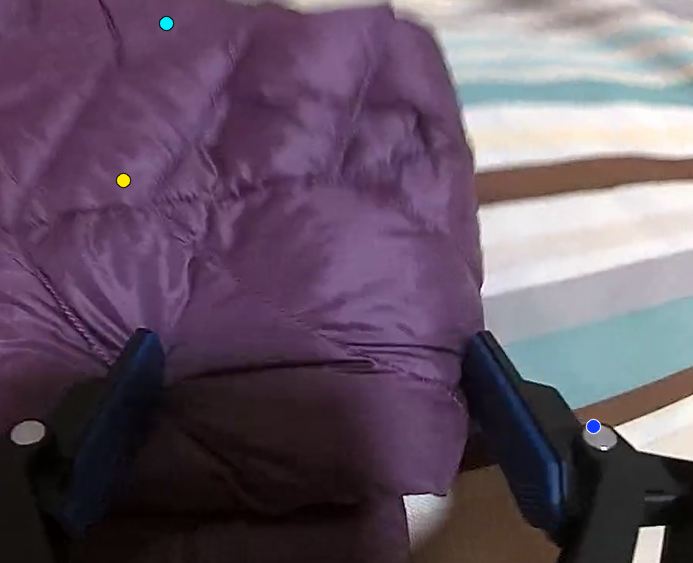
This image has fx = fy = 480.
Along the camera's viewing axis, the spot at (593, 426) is 76 millimeters out.
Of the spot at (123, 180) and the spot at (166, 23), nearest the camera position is the spot at (123, 180).
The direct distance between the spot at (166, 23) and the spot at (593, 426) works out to 218 millimeters.
